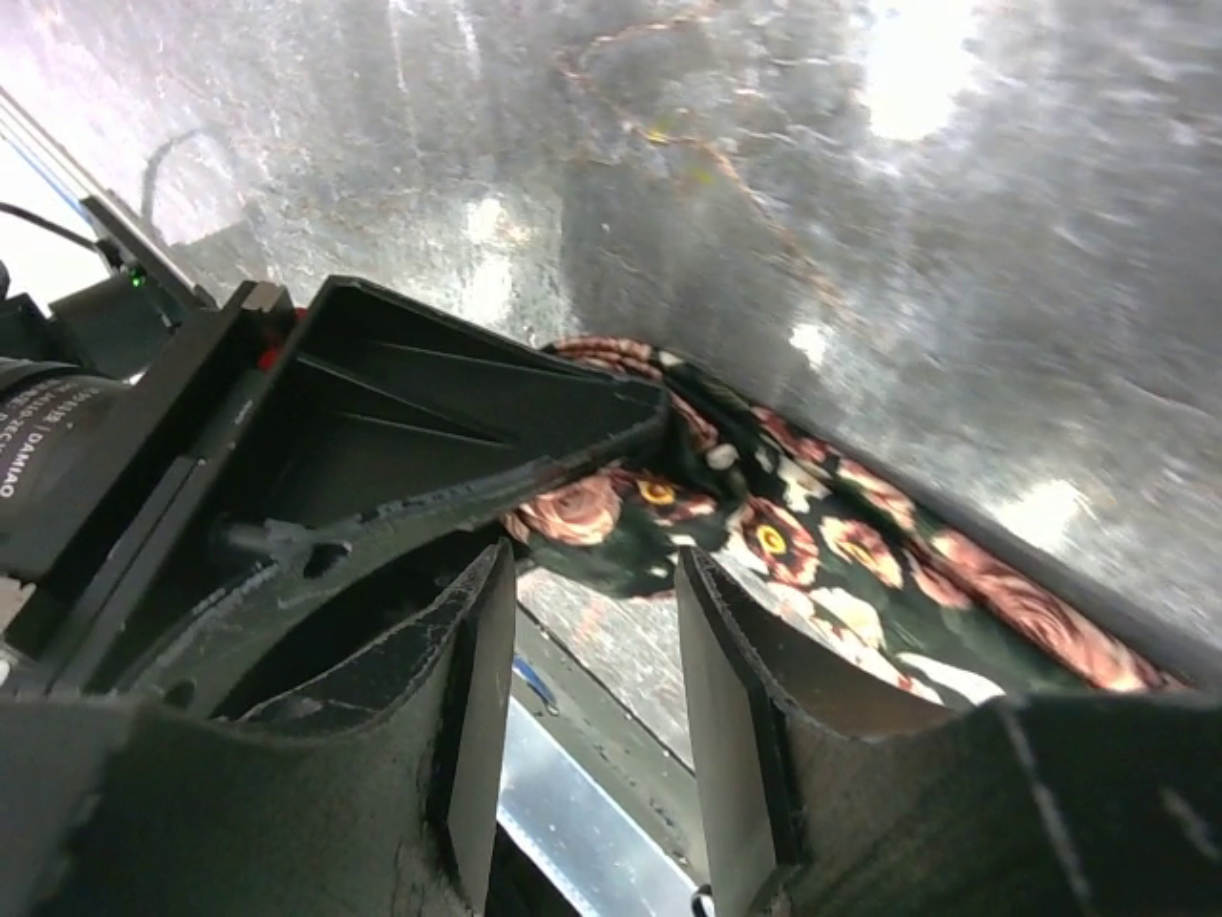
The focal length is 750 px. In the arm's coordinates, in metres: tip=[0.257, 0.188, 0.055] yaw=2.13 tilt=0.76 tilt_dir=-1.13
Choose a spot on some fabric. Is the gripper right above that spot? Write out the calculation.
Fabric: pixel (837, 553)
Spot straight below the gripper: (715, 463)
Error right in the image ≈ 0.033 m
Error up in the image ≈ -0.005 m
Image right, in the arm's axes = (cos(yaw), sin(yaw)) = (cos(2.13), sin(2.13)) = (-0.531, 0.848)
Image up, in the arm's axes = (-sin(yaw), cos(yaw)) = (-0.848, -0.531)
Move = error right * image right + error up * image up = 0.033 * (-0.531, 0.848) + (-0.005) * (-0.848, -0.531) = (-0.013, 0.031) m
Target = tip + move = (0.257, 0.188) + (-0.013, 0.031) = (0.244, 0.219) m
Distance to move = sqrt((-0.013)^2 + 0.031^2) = 0.034 m
Lined up (within 0.02 m)? 0.034 >= 0.02, so no
